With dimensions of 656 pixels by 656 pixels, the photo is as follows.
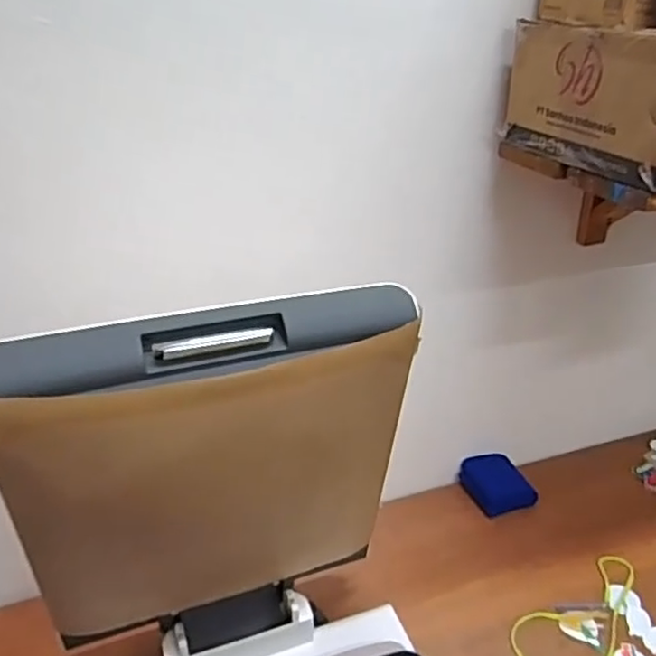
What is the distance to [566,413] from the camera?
1.253 meters

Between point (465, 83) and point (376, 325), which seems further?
point (465, 83)

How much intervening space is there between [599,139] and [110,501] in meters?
0.651

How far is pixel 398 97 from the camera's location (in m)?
0.989

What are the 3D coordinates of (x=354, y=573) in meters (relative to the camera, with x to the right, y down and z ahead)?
(0.044, 0.390, 1.053)

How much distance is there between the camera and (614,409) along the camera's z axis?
1.314 metres

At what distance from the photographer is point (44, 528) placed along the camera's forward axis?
67.7cm

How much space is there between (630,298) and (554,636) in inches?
23.13

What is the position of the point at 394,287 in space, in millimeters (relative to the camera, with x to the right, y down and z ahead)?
(69, -41, 674)

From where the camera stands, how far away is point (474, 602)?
1.007m

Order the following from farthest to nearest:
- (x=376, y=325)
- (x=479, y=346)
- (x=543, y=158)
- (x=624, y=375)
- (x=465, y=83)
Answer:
(x=624, y=375)
(x=479, y=346)
(x=465, y=83)
(x=543, y=158)
(x=376, y=325)

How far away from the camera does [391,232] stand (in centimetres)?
108.4

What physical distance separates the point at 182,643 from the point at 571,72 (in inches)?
32.35

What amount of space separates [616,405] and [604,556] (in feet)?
1.147

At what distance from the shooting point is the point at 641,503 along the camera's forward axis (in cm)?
118.4

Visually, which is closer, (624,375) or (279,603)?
(279,603)

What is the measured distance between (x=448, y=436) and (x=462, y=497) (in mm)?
110

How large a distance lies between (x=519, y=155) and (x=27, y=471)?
70.9 centimetres

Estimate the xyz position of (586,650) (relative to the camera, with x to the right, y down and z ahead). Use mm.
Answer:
(374, 464, 932)

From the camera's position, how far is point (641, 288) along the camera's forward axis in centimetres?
115.8

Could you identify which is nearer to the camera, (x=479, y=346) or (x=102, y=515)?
(x=102, y=515)

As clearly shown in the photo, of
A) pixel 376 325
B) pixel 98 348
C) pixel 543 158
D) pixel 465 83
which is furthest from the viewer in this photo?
pixel 465 83

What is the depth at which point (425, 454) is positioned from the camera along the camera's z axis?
3.985 feet
